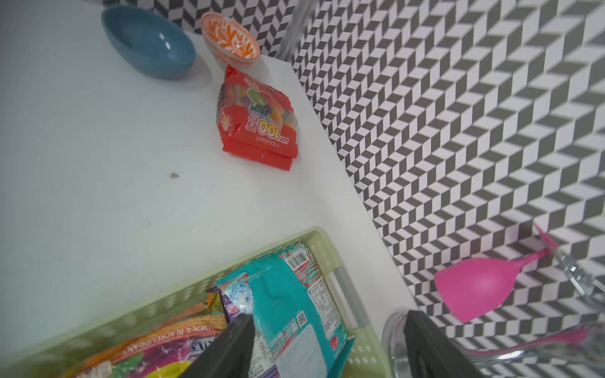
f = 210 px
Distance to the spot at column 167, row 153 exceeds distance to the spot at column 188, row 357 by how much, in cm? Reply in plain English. Seen from the camera, the spot at column 167, row 153 lies further off than the spot at column 188, row 357 by about 13 cm.
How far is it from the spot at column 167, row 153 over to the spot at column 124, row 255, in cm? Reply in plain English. Taking depth into account, the spot at column 167, row 153 and the spot at column 124, row 255 are 15 cm apart.
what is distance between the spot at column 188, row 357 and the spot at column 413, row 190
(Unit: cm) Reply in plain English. The spot at column 188, row 357 and the spot at column 413, row 190 sit about 43 cm from each other.
